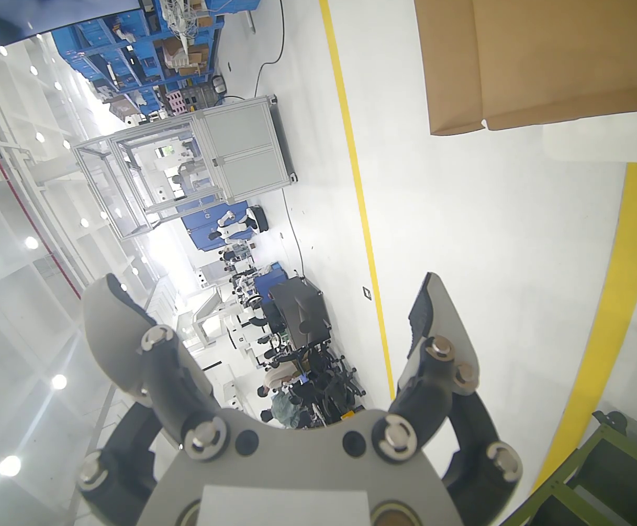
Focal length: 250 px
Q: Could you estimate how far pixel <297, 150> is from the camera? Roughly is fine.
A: 2.7 m or so.
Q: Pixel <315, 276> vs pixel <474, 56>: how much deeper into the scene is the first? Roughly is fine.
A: Approximately 3.3 m.
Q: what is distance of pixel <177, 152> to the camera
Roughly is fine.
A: About 3.2 m from the camera.
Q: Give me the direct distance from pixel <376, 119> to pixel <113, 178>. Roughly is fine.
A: 2.7 m or so.
